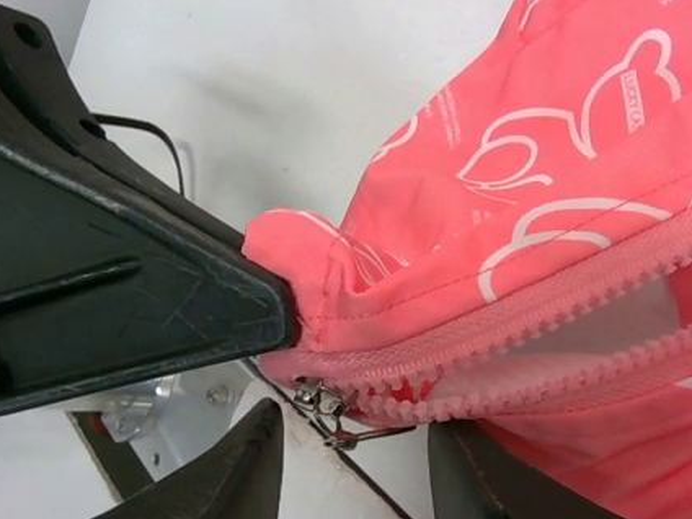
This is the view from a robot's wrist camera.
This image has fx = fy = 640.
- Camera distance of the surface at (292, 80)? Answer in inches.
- ~13.2in
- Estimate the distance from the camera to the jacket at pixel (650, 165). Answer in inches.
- ~5.1in
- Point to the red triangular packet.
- I don't see the red triangular packet anywhere in the frame.
